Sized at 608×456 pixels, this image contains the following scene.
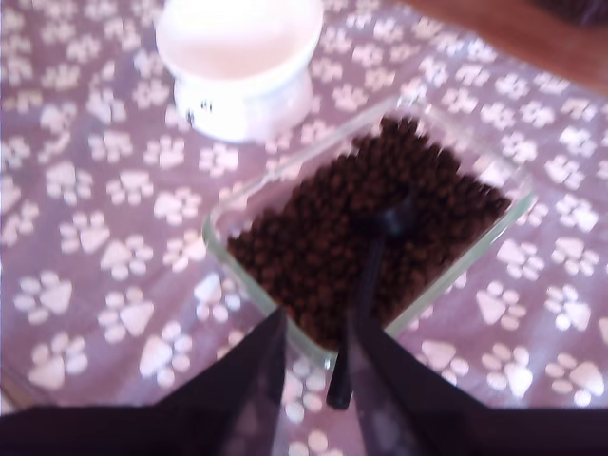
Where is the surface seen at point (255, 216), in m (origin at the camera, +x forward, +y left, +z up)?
(0.264, 0.034, 0.009)

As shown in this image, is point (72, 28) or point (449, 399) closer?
point (449, 399)

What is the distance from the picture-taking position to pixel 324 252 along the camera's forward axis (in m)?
0.259

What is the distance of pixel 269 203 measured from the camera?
0.267 metres

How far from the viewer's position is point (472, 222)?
27.2 centimetres

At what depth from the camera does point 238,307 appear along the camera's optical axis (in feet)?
0.886

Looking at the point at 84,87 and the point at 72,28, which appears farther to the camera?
the point at 72,28

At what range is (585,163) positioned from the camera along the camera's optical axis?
14.53 inches

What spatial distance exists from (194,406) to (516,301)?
0.868 feet

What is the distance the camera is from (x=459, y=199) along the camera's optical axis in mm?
287

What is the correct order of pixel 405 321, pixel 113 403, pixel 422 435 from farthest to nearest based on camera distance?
pixel 113 403, pixel 405 321, pixel 422 435

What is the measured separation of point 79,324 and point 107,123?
176 millimetres

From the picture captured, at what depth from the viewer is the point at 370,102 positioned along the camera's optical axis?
1.296 feet

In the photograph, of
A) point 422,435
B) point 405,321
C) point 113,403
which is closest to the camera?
point 422,435

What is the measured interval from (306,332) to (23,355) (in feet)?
0.544

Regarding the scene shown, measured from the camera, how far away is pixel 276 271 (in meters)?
0.244

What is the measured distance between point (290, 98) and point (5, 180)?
220mm

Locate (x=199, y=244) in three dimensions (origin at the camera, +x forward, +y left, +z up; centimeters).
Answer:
(29.0, 7.5, -1.0)

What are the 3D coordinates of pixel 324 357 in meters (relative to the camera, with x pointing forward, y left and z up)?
(0.195, -0.006, -0.058)

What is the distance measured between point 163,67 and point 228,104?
112 mm

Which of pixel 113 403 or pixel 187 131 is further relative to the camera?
pixel 187 131

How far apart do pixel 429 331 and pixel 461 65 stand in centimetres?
29.6

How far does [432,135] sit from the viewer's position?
1.005 ft
